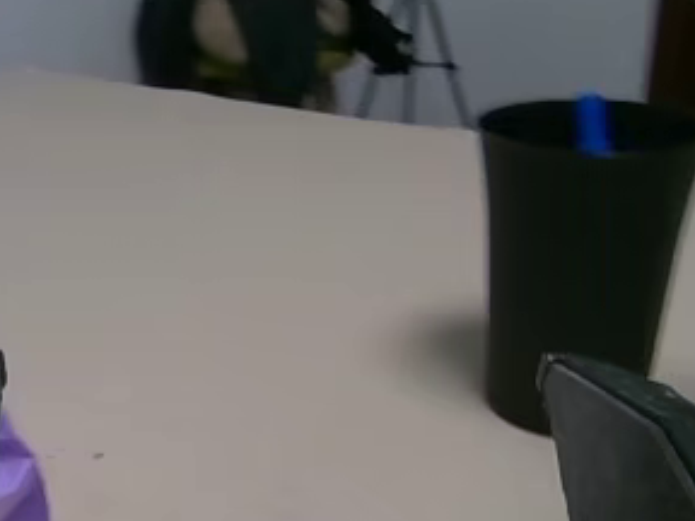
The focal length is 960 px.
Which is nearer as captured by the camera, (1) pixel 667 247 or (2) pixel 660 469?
(2) pixel 660 469

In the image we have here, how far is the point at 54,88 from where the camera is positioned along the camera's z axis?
1.044 m

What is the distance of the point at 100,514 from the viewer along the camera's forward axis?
1.068ft

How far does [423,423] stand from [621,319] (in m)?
0.085

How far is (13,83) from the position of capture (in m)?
1.082

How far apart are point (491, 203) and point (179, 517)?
17.2 cm

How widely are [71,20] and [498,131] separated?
1.377 metres

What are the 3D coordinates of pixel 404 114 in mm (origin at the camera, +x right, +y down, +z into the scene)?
(135, -366, 2447)

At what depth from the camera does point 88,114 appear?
3.027 feet

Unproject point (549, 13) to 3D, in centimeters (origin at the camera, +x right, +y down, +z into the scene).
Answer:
(43.8, -54.9, 221.6)

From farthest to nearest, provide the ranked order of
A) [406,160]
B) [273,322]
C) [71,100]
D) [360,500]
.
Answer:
[71,100] > [406,160] > [273,322] > [360,500]

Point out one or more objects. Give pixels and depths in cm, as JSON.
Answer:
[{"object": "matte cup", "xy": [585, 261], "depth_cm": 36.5}]

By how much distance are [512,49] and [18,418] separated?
2.043 metres

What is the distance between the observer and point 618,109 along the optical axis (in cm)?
41.0

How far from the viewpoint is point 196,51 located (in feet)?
5.764

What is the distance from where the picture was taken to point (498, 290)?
39.5 cm

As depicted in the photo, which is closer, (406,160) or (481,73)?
(406,160)

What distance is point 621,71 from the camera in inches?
86.56
